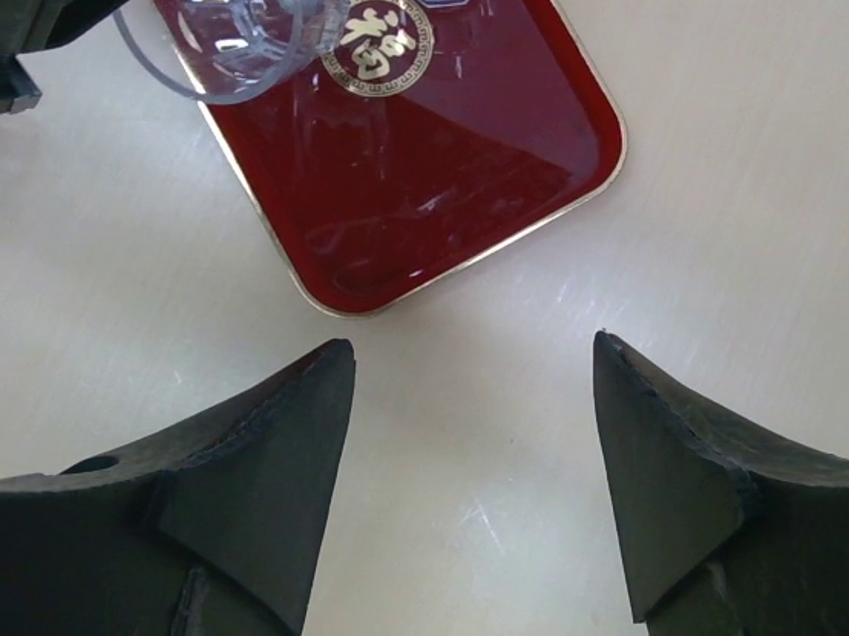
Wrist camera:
Based on this photo, does the end effector appear left of the red tray at (386, 184)? Return JSON.
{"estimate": false}
In this photo, is the gold emblem at (383, 54) on the left or the right side of the gripper? Return JSON.
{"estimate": "left"}
Vertical direction only, in the image: which way is the red tray at (386, 184) from the gold emblem at (383, 54), up or down? Return JSON.
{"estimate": "down"}
